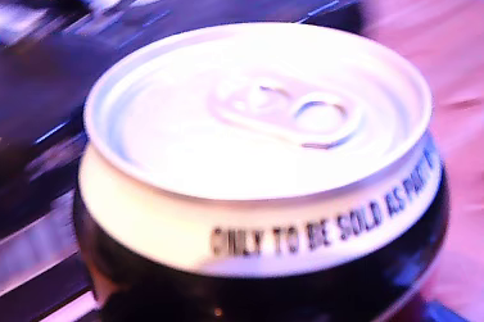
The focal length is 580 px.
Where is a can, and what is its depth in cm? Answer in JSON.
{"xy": [262, 211], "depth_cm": 7.7}
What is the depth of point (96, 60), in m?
0.35
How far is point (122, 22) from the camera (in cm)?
40.0
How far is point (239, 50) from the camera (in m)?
0.10
